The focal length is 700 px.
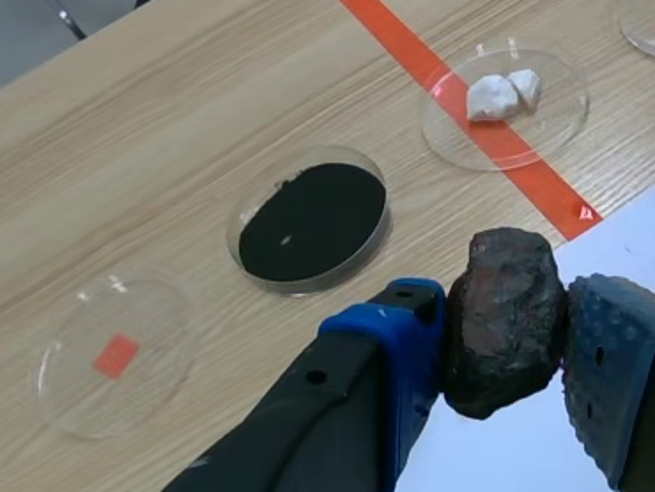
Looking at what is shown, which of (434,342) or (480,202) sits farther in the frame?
(480,202)

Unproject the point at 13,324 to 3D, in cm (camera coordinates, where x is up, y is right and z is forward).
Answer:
(-4.5, -17.2, 41.0)

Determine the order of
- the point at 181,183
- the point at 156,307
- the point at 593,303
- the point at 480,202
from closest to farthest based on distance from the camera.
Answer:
1. the point at 593,303
2. the point at 480,202
3. the point at 156,307
4. the point at 181,183

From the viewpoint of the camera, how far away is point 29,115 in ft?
1.731

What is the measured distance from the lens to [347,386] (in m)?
0.101

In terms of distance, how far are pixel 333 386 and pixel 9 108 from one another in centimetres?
51.0

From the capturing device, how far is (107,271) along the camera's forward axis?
0.409 metres

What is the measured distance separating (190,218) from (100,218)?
6.3cm

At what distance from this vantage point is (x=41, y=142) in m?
0.504

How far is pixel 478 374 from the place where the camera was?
0.132 meters

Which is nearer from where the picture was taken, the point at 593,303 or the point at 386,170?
the point at 593,303

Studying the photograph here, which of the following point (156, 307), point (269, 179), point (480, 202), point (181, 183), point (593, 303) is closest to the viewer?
point (593, 303)

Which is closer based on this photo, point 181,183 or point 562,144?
point 562,144

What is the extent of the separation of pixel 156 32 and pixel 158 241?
7.88 inches

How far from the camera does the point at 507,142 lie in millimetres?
361

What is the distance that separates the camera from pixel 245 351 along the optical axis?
0.342 metres

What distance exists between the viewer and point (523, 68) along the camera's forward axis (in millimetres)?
389

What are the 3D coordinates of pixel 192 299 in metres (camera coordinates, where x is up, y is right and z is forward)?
(-0.029, -0.069, 0.374)

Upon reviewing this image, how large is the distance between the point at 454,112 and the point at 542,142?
5.6cm

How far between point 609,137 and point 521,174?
4.8cm

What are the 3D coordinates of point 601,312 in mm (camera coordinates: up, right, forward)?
(-12, 50, 121)

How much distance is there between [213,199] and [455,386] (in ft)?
0.965

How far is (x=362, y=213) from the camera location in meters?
0.362
